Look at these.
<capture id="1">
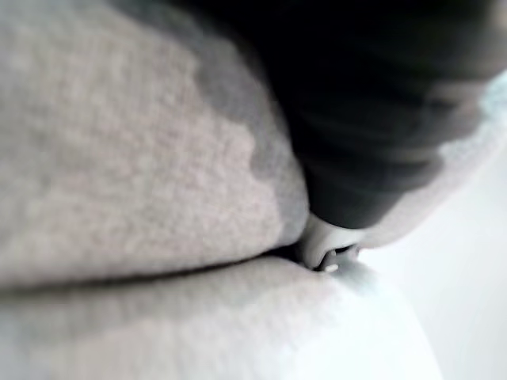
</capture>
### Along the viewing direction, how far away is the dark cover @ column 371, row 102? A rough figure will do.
52 mm

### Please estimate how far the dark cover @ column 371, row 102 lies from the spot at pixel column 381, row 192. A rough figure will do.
22 mm

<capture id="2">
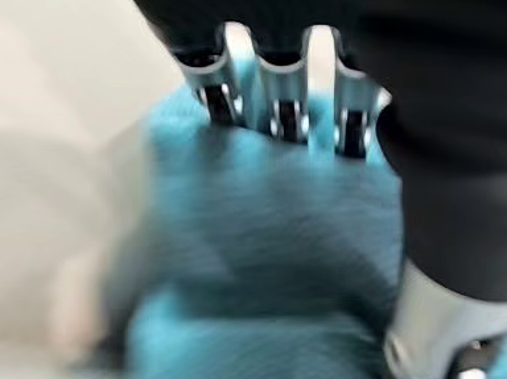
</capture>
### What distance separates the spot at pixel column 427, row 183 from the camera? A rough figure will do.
59 mm

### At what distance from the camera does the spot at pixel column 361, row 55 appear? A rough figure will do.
63 mm

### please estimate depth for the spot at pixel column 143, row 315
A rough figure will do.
123 mm

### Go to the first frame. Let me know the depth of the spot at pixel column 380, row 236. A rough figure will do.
90 mm

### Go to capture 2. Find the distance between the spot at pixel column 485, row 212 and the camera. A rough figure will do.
54 mm

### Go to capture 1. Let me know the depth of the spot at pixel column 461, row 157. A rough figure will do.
68 mm

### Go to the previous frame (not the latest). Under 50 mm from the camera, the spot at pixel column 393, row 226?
no

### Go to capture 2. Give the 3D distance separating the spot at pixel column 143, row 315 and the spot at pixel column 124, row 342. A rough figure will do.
10 mm

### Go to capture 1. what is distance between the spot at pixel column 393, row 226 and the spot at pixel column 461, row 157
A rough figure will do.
30 mm

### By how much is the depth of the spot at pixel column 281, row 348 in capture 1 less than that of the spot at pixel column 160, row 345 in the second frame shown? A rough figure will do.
51 mm

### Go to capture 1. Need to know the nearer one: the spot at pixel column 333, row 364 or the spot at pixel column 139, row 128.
the spot at pixel column 139, row 128

